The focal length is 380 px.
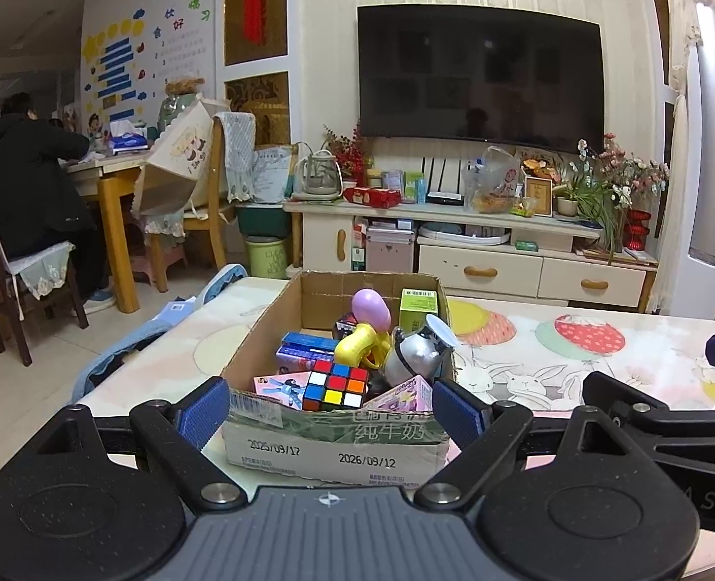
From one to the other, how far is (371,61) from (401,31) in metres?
0.202

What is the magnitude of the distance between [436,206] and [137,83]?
186.6 centimetres

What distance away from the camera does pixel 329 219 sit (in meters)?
1.524

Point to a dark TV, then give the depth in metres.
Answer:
(478, 74), 1.386 metres

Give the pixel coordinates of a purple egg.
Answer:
(370, 307)

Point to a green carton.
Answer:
[419,307]

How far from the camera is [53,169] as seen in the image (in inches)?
39.75

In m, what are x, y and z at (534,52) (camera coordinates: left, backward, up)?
(-0.775, -1.280, 1.018)

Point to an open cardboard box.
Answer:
[333,444]

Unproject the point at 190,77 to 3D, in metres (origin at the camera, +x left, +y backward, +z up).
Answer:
(0.810, -1.564, 1.068)

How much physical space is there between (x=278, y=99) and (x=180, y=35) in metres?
0.785

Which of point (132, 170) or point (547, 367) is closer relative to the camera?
point (547, 367)

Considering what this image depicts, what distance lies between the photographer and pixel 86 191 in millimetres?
1212

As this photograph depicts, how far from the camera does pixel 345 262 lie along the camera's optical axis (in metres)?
1.572

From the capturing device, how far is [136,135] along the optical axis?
4.117 feet

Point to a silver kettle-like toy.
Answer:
(417,356)

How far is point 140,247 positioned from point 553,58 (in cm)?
206.6

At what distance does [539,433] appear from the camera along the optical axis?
3.49 inches

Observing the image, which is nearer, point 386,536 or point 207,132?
point 386,536

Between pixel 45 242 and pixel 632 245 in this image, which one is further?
pixel 632 245

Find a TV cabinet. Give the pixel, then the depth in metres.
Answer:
[480,264], 1.411 metres

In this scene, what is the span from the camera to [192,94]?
1545mm

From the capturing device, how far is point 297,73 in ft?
5.184
